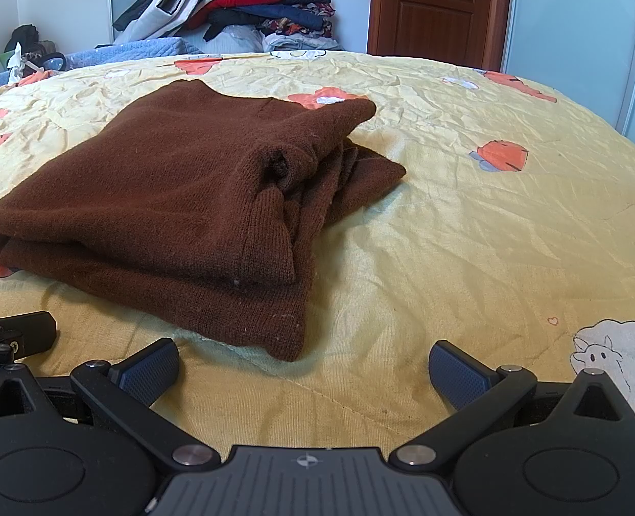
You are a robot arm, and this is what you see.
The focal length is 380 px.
Q: At which pixel can you see any sweater, and how far away, in millimeters?
A: (167, 198), 168mm
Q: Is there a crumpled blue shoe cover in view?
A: Nope.
Q: How far away from the viewer does the point at (550, 33) sit in millimeters? Roughly is fine. Just the number.
A: 932
Q: Where in the image do you see the bedspread, and how far from the camera (in millimeters)?
A: (515, 229), 225mm
